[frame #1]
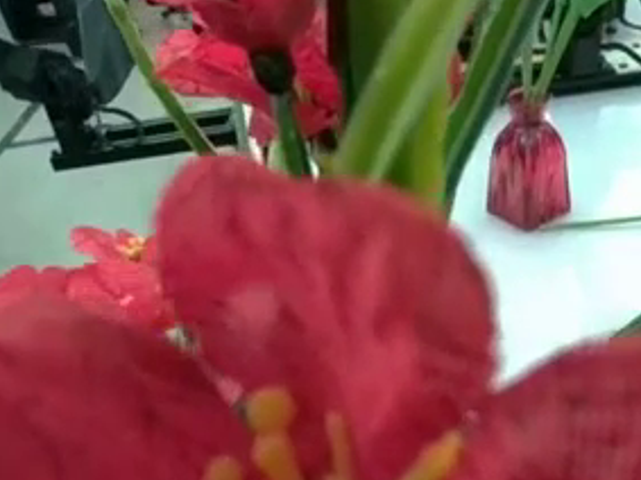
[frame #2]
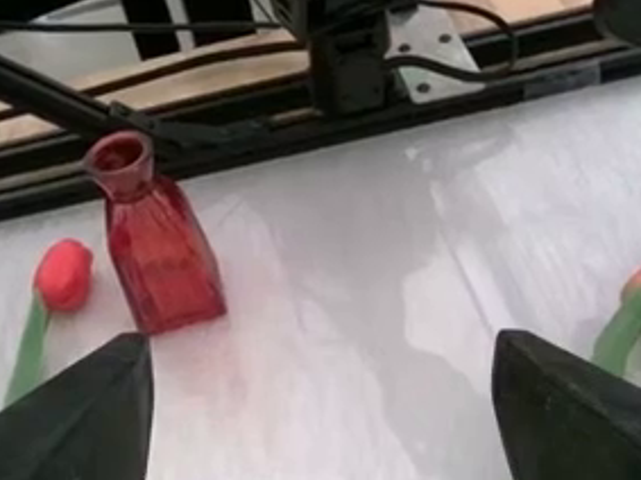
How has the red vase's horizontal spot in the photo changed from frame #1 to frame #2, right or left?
left
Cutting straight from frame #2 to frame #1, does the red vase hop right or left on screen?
right
